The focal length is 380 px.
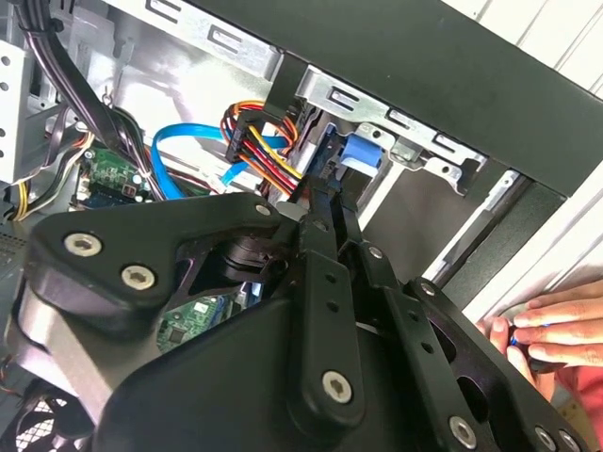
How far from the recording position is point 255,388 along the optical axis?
0.064 m

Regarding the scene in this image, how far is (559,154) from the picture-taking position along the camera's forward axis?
5.73 inches

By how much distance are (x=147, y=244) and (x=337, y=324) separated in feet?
0.139

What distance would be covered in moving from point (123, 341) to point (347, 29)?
115 millimetres

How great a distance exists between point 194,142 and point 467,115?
24.3 centimetres

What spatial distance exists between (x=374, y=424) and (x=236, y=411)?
0.026 m

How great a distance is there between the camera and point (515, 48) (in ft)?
0.417

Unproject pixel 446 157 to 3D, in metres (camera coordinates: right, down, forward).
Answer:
(0.060, -0.027, 0.152)

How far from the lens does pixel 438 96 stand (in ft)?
0.444

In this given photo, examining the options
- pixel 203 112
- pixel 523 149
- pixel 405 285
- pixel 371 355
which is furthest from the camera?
pixel 203 112

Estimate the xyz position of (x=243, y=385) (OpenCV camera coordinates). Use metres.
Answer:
(-0.010, 0.027, 0.063)

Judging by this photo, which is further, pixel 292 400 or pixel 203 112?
pixel 203 112

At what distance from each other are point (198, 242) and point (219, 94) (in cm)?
24.4

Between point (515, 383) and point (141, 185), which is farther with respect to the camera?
point (141, 185)

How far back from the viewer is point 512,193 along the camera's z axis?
158mm

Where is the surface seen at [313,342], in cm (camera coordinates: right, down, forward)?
(0.3, 2.2, 6.9)

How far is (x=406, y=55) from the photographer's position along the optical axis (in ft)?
0.422

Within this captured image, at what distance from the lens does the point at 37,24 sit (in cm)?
15.7

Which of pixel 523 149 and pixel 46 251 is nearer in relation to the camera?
pixel 46 251

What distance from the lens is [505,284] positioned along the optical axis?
1.321ft

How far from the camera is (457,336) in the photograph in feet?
0.341

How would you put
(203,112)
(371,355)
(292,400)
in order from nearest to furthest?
(292,400) < (371,355) < (203,112)

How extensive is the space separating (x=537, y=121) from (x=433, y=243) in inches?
3.18
